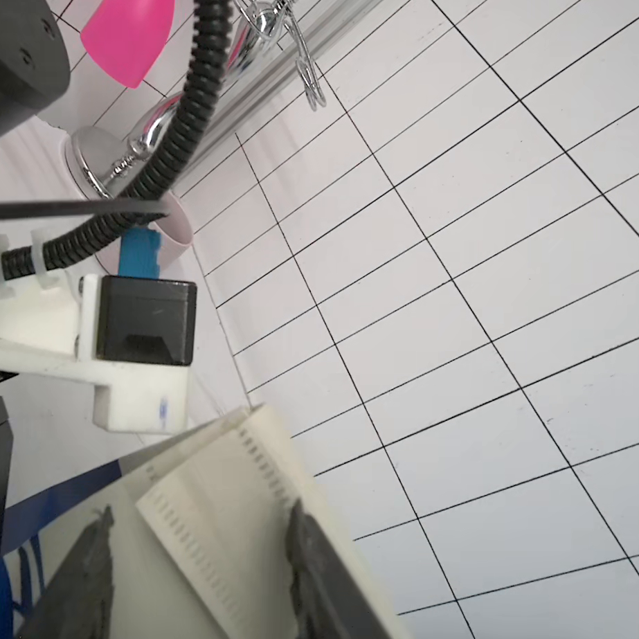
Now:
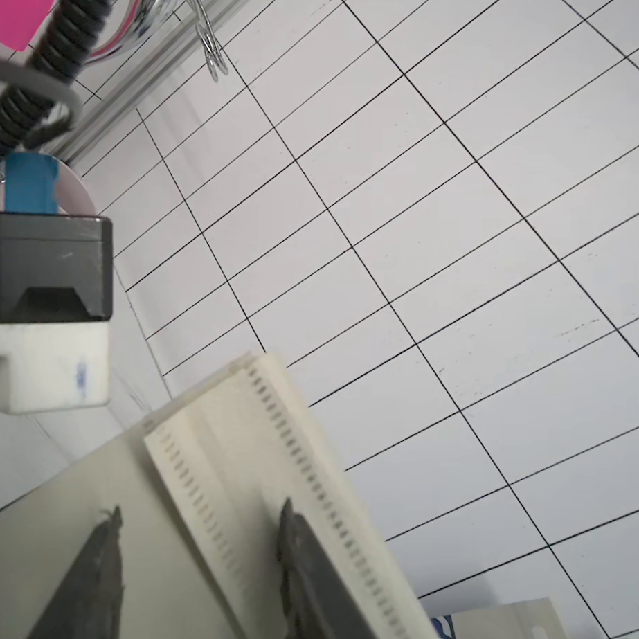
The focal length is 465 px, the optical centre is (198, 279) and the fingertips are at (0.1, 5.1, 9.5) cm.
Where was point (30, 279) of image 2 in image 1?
[131, 328]
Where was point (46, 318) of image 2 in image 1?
[140, 359]
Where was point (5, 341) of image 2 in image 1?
[109, 374]
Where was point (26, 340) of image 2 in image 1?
[124, 375]
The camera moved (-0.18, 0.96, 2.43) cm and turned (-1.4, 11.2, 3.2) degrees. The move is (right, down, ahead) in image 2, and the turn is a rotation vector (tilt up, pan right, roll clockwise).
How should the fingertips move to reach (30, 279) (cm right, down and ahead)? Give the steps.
In image 1: (131, 328)
Lens distortion: small, but non-square pixels can throw off triangulation
Depth by eye: about 11.6 cm
Right of the camera = (x - centre x) * depth / focal length = (30 - 198) * 11.6 / 465 = -4.2 cm
Down from the camera = (y - centre y) * depth / focal length = (279 - 279) * 11.6 / 465 = 0.0 cm
Offset = (right, down, depth) - fingertips = (-4.2, 0.0, 11.6) - (0.1, 5.1, 9.5) = (-4.3, -5.1, 2.1) cm
Between the fingers? no
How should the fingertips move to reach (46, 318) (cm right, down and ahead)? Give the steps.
In image 1: (140, 359)
Lens distortion: small, but non-square pixels can throw off triangulation
Depth by eye: about 11.9 cm
Right of the camera = (x - centre x) * depth / focal length = (46 - 198) * 11.9 / 465 = -3.9 cm
Down from the camera = (y - centre y) * depth / focal length = (318 - 279) * 11.9 / 465 = 1.0 cm
Offset = (right, down, depth) - fingertips = (-3.9, 1.0, 11.9) - (0.1, 5.1, 9.5) = (-4.0, -4.1, 2.4) cm
Between the fingers? no
